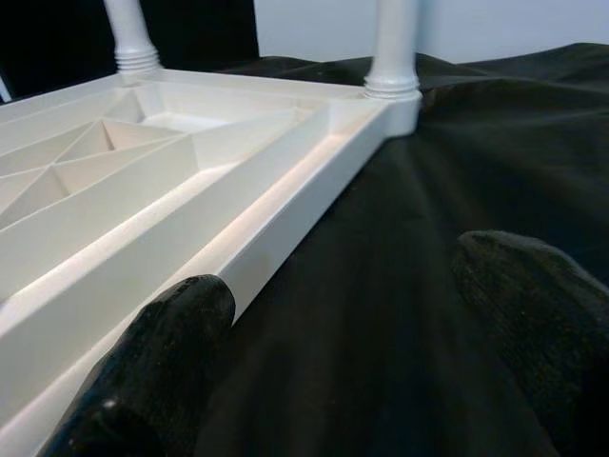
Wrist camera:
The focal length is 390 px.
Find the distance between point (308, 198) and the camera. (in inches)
About 8.7 in.

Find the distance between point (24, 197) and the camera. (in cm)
22.1 cm from the camera.

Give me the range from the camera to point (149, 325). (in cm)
Estimated at 7.1 cm.

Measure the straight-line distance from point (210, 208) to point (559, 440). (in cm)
Straight line: 15.6 cm.

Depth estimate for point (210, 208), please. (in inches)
Roughly 7.3 in.

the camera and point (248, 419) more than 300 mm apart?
no

